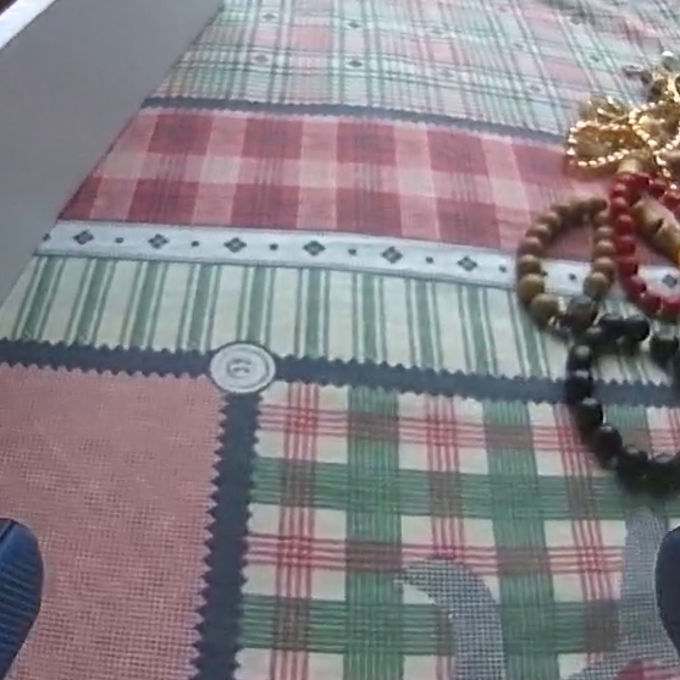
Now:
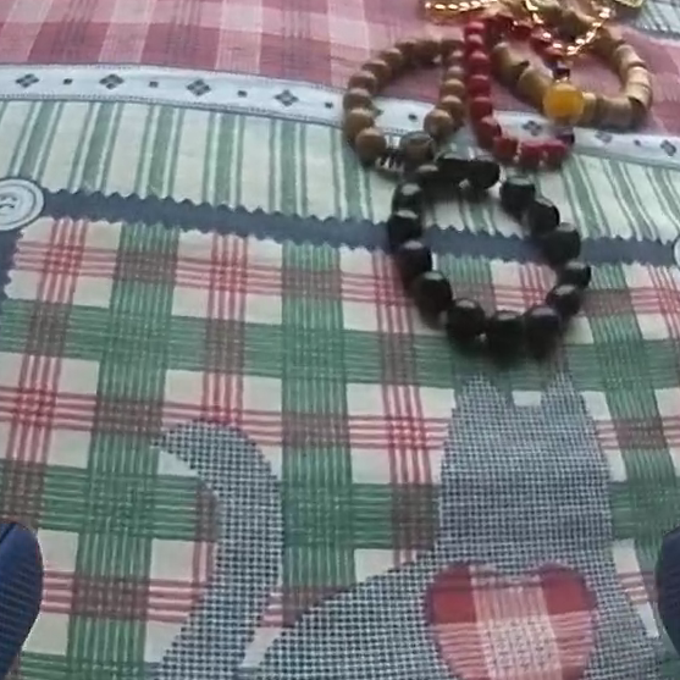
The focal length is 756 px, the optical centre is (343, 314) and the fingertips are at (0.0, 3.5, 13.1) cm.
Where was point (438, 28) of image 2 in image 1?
[583, 185]
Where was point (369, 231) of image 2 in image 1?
[549, 388]
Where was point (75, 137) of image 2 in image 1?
[292, 304]
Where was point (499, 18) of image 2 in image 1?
[637, 179]
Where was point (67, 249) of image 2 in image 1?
[304, 412]
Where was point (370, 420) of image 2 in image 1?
[564, 550]
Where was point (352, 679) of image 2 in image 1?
out of view
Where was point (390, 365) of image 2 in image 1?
[575, 504]
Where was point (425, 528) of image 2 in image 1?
[610, 634]
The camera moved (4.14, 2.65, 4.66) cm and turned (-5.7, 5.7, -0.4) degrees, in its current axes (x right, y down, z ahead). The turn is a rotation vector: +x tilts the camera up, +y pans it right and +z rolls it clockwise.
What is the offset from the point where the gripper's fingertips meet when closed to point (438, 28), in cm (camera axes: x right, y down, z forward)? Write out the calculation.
Match in image 1: (583, 185)
Lens distortion: too large to triangulate
Estimated depth: about 31.6 cm
Right of the camera: about 4.2 cm
Down from the camera: about -12.7 cm
From the fingertips = (right, down, depth) - fingertips = (4.2, -12.7, 31.6) - (0.0, 3.5, 13.1) = (4.2, -16.2, 18.5) cm
If I closed now, would that point be between the fingertips? no
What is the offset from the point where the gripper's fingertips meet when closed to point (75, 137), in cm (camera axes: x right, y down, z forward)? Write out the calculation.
Match in image 1: (292, 304)
Lens distortion: too large to triangulate
Estimated depth: about 23.6 cm
Right of the camera: about -9.0 cm
Down from the camera: about -5.9 cm
From the fingertips = (right, down, depth) - fingertips = (-9.0, -5.9, 23.6) - (0.0, 3.5, 13.1) = (-9.0, -9.4, 10.5) cm
If I closed now, would that point be between the fingertips? no
